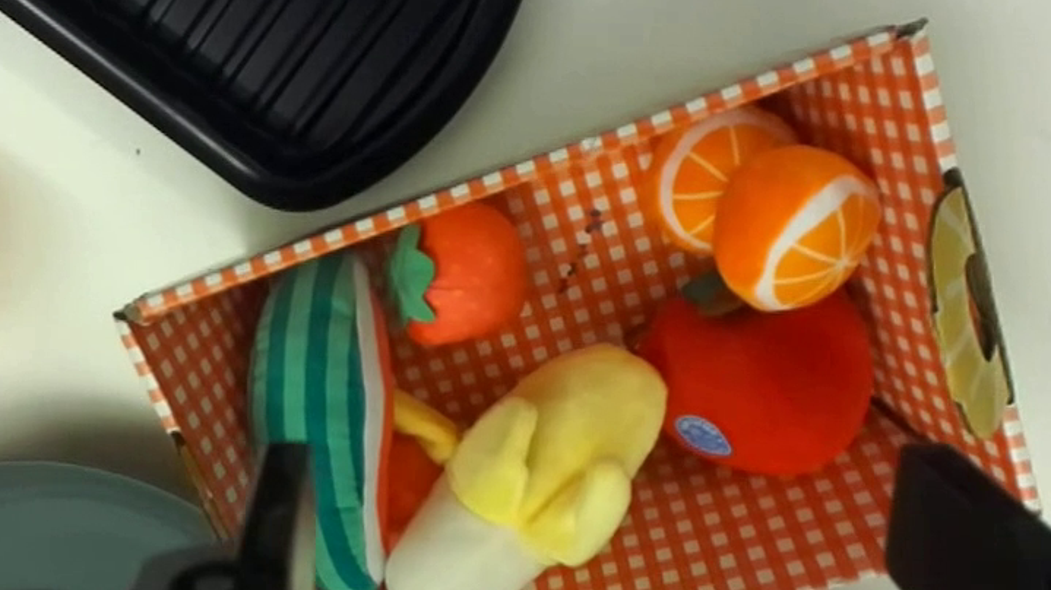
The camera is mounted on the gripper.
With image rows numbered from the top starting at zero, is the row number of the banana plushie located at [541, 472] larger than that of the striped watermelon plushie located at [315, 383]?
yes
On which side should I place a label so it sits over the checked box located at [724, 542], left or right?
right
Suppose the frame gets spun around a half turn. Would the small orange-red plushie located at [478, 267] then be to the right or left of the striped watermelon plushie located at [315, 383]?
left
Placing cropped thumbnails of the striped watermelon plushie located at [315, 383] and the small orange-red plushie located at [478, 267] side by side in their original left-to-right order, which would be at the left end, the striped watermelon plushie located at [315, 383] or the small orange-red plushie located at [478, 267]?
the striped watermelon plushie
